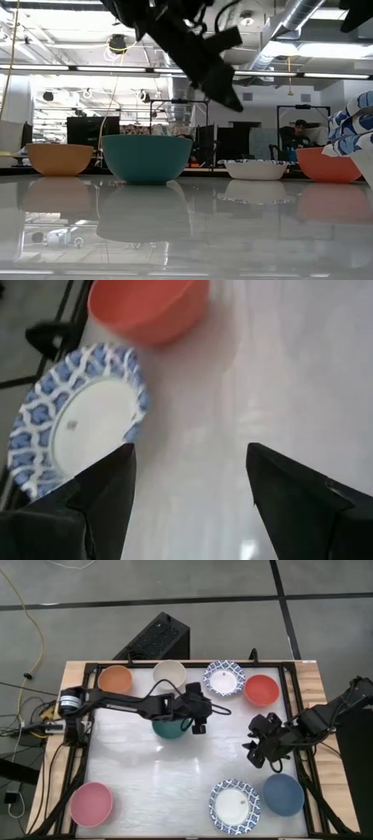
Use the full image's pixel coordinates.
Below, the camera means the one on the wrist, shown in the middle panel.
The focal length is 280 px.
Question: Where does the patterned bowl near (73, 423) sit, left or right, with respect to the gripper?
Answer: Hmm, left.

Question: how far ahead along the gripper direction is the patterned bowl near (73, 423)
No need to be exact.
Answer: It's 0.24 meters.

